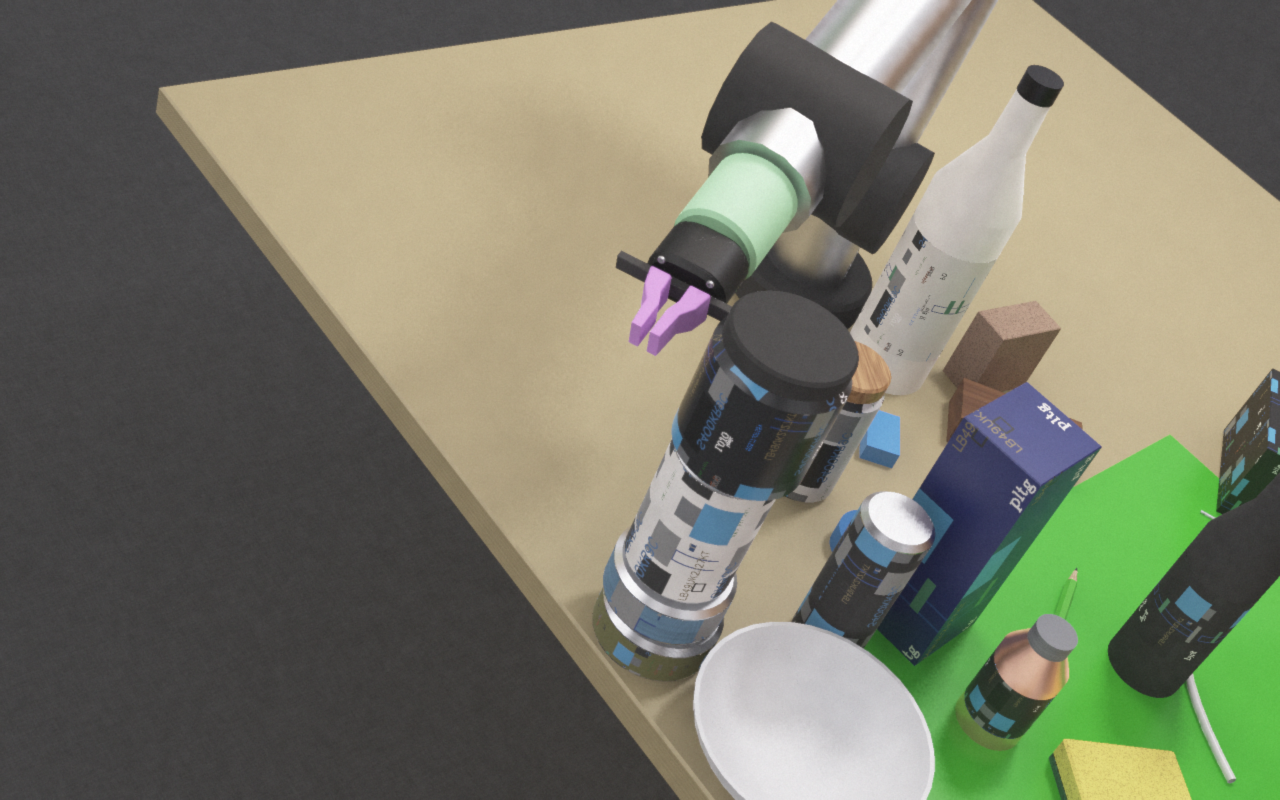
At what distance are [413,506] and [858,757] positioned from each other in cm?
97.5

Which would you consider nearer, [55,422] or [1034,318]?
[1034,318]

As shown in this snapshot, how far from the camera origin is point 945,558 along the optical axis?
1.105m

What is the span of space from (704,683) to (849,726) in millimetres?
114

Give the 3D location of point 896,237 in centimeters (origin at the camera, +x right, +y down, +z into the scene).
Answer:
(24.5, -15.5, 154.9)

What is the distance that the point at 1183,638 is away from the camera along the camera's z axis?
3.830ft

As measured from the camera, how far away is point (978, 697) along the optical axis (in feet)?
3.649

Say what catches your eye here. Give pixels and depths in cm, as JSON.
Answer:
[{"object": "box", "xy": [1003, 346], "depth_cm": 136.2}, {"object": "bowl", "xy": [809, 719], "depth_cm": 108.9}]

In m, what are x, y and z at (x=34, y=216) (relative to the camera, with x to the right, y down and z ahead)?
(-0.785, -0.238, 2.103)

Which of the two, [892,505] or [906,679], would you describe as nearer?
[892,505]

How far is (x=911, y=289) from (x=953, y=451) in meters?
0.266

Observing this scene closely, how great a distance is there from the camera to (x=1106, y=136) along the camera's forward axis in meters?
1.830

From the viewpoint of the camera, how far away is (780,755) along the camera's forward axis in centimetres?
106.0

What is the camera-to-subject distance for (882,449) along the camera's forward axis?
4.247 ft

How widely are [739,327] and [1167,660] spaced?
1.594ft

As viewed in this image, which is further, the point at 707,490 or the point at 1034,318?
the point at 1034,318

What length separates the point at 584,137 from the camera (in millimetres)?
1505

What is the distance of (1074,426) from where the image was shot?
3.560ft
